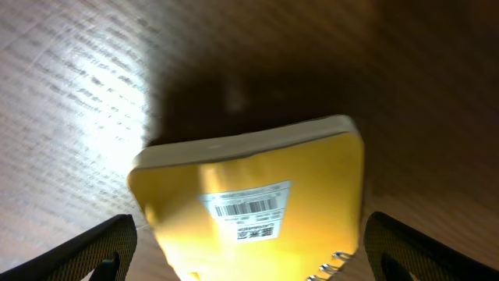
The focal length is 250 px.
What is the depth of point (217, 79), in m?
0.081
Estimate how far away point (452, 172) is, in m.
0.104
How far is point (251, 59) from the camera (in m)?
0.079
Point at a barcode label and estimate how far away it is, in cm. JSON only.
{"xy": [266, 205], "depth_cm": 8.5}
